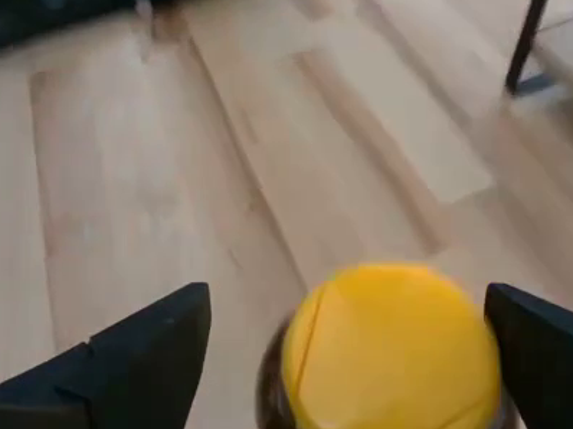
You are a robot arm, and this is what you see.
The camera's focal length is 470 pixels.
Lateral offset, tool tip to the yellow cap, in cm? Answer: The lateral offset of the yellow cap from the gripper fingertips is 0.7 centimeters to the right.
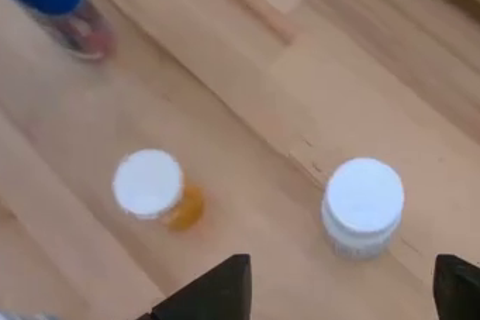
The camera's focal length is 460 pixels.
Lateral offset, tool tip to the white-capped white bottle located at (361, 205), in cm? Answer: The lateral offset of the white-capped white bottle located at (361, 205) from the gripper fingertips is 2.1 centimeters to the right.
